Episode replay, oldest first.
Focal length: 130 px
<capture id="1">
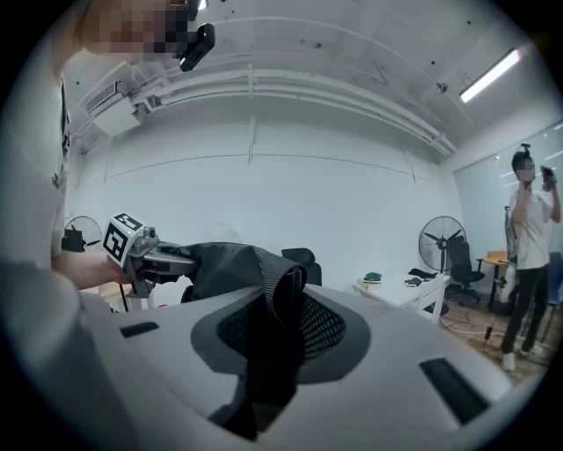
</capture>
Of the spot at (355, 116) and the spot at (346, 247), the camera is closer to the spot at (346, 247).
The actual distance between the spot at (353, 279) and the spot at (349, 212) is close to 0.75 meters.
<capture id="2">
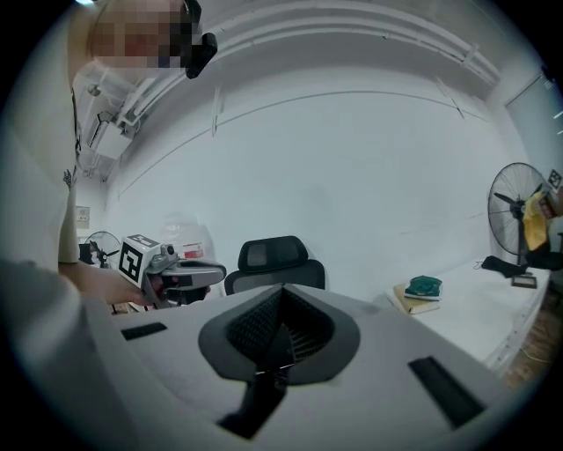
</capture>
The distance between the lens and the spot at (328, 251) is 0.74 meters.
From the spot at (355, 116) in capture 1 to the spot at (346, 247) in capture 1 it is 2.06 meters.
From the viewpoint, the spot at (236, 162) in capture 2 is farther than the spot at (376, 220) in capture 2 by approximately 0.22 meters.
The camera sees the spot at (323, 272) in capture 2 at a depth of 0.71 meters.
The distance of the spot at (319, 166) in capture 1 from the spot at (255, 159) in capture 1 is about 0.73 meters.
